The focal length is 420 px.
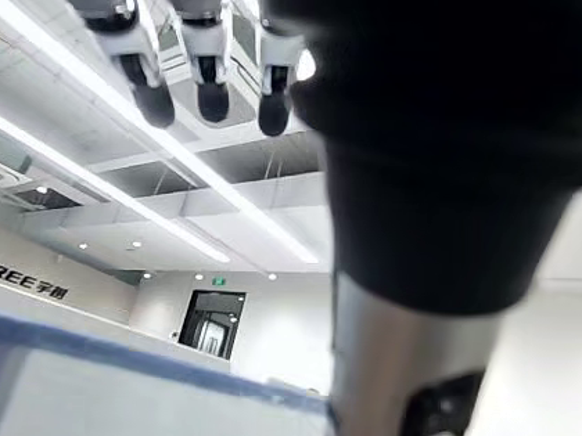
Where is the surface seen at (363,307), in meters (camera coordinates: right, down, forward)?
(0.012, 0.015, 0.069)

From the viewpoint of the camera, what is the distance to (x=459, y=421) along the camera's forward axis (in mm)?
75

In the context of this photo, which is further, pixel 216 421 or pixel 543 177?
pixel 216 421

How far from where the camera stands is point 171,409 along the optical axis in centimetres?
7.4

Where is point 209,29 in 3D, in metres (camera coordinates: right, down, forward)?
(-0.028, -0.066, 0.144)

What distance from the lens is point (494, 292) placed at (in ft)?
0.218

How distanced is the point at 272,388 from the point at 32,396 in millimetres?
44

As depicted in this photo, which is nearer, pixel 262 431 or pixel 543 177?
pixel 543 177

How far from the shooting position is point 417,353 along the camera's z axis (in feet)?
0.227

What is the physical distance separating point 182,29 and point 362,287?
0.393 feet

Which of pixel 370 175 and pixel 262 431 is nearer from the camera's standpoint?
pixel 370 175

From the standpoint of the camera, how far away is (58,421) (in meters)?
0.063

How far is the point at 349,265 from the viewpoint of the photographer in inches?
2.70

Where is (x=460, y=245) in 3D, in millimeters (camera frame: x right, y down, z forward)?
(24, 4, 61)

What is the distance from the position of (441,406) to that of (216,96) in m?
0.144

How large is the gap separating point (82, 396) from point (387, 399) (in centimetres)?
5.0

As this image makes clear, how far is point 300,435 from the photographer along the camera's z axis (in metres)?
0.089

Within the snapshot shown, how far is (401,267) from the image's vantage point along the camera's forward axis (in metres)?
0.064

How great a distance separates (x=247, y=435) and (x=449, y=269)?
0.165 feet

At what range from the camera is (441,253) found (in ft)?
0.205
